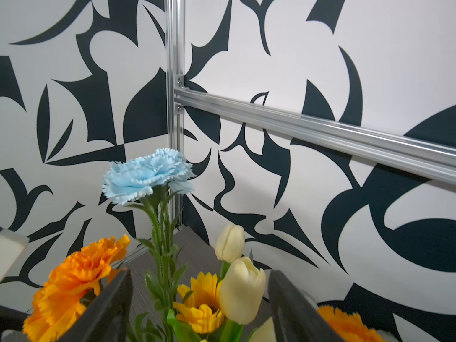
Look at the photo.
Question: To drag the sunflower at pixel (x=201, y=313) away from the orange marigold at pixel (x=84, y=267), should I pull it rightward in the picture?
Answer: yes

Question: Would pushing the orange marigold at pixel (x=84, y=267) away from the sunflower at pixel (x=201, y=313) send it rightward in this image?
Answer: no

